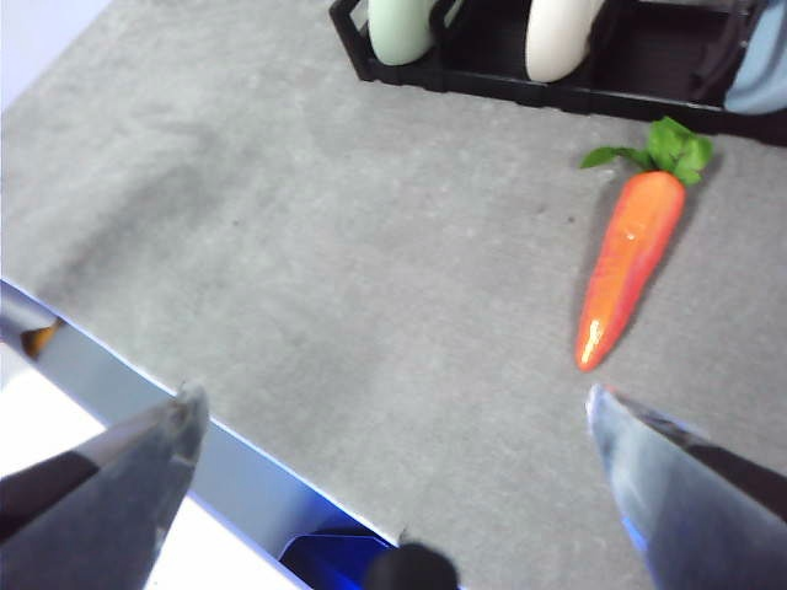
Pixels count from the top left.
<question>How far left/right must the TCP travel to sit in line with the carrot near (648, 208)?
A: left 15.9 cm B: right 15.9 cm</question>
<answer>B: right 15.9 cm</answer>
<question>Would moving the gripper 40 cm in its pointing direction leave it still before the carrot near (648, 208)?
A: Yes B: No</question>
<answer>B: No</answer>
